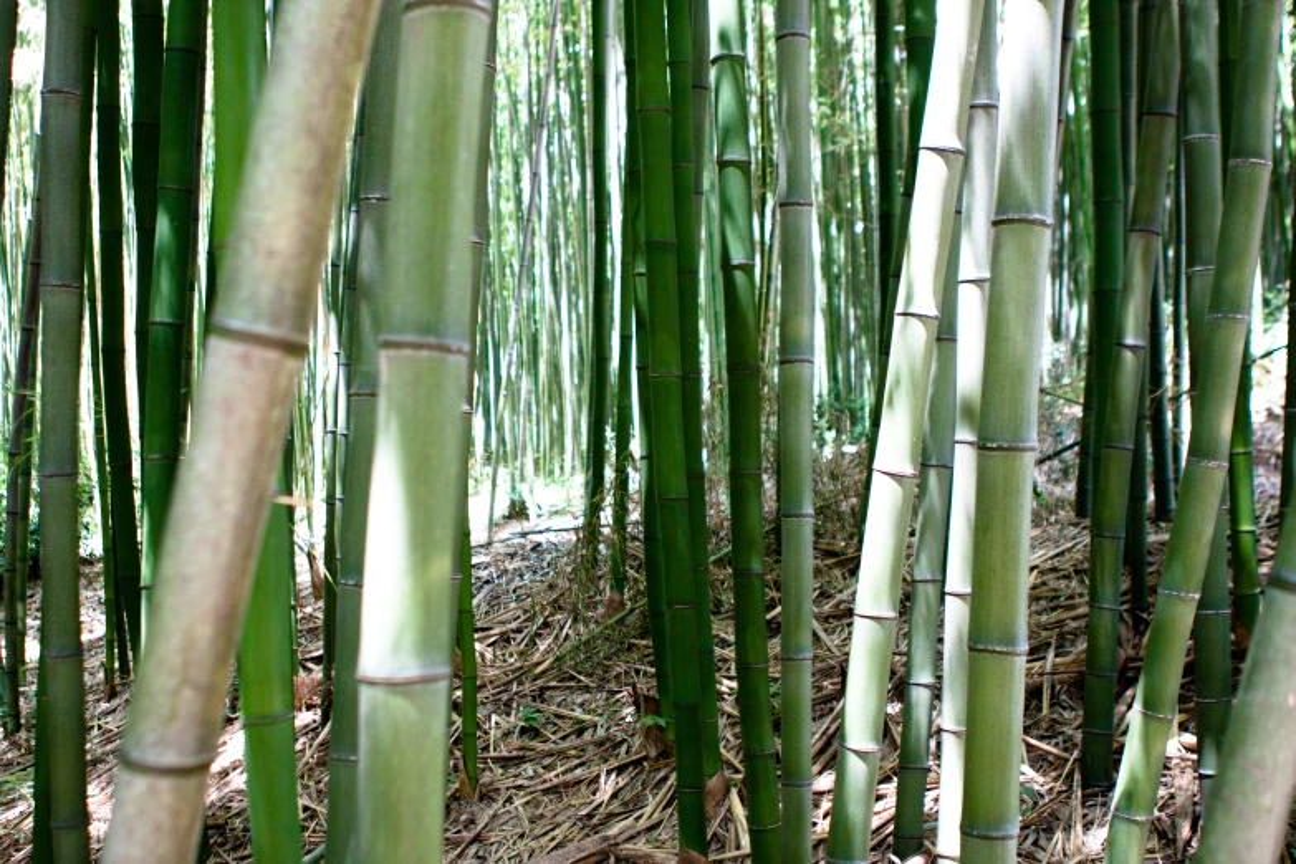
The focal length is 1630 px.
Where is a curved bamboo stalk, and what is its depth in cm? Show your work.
Location: (929, 568)
Opposite edges: (904, 856), (959, 196)
Apparent size = √((959 − 904)² + (856 − 196)²) = 662 px
True size ≈ 175.0 cm
Depth = focal length × true size ÷ apparent size = 1630 × 175.0 ÷ 662 = 430.9 cm
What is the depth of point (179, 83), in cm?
374.5
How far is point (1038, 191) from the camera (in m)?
3.202
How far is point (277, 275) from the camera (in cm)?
237.6
